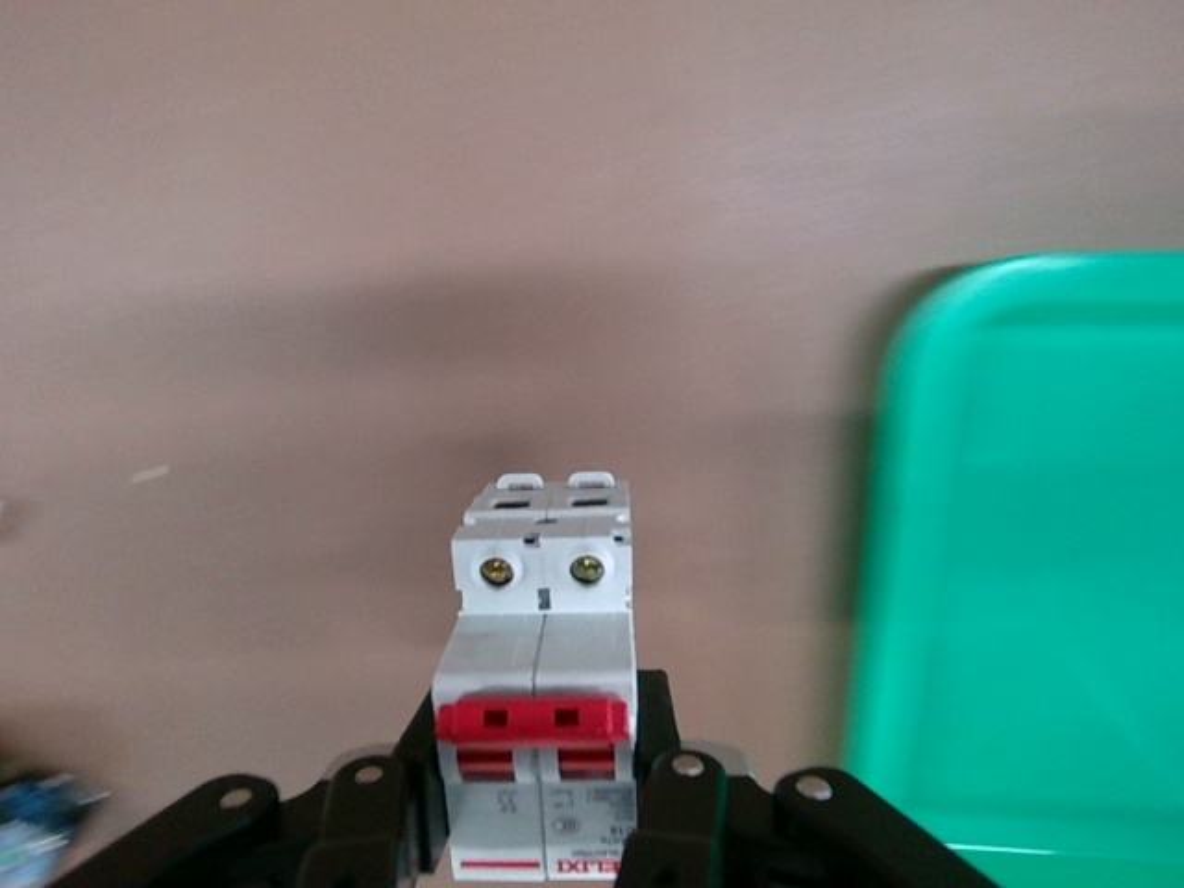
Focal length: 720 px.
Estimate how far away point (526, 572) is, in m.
0.147
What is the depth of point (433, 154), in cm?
23.8
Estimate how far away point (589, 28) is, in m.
0.223
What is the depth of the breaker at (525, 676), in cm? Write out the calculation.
Physical size ≈ 3.6 cm
Edges: (433, 677), (635, 675)
Size in the image = sqrt((635 - 433)^2 + (677 - 675)^2) = 202 px
Distance from the camera = focal length * physical size / size in the image = 720 * 3.6 / 202 = 12.8 cm
